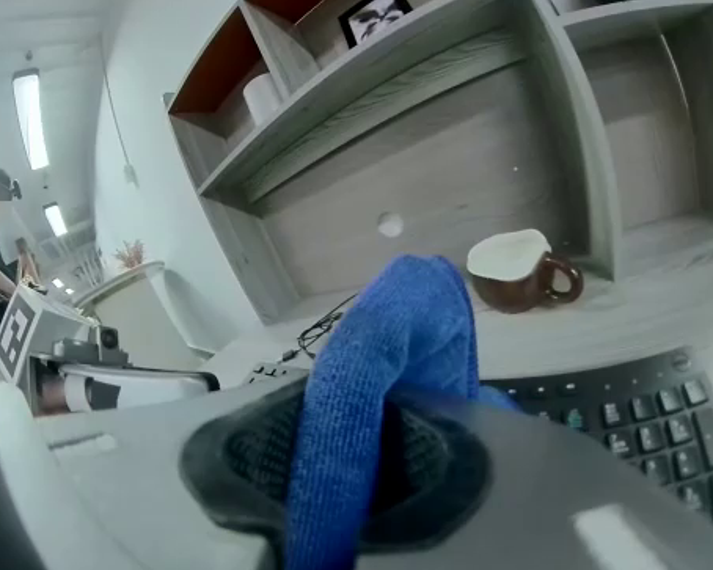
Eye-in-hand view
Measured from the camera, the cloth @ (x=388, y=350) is 8.5 centimeters away.
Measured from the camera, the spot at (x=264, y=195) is 51.7 centimeters away.
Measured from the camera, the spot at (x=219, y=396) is 7.6 centimeters away.
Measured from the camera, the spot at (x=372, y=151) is 37.3 centimeters away.
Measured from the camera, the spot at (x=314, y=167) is 43.2 centimeters away.
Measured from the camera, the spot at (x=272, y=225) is 55.3 centimeters away.
